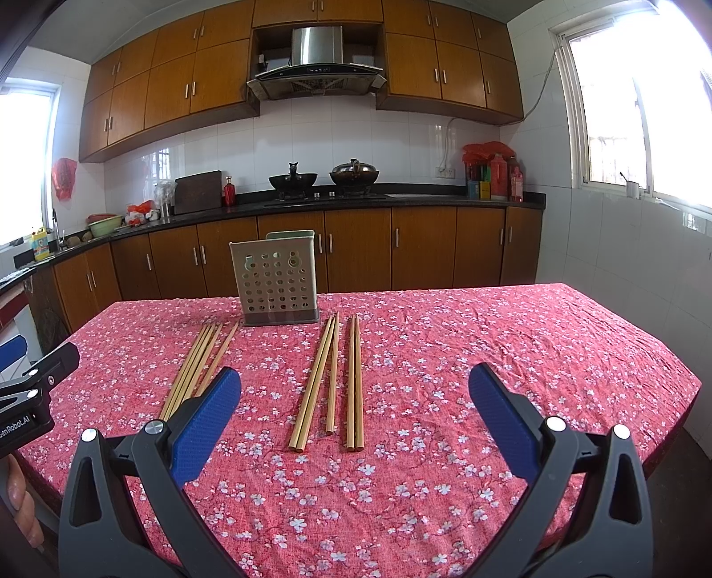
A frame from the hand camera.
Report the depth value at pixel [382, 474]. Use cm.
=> ~18.7 cm
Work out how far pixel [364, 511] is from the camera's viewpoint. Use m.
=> ~0.154 m
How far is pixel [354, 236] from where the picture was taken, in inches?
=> ~59.4 in
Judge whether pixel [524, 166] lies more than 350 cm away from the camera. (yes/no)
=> no
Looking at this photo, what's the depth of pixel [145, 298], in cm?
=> ~146.0 cm
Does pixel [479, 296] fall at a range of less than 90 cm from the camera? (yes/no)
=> yes
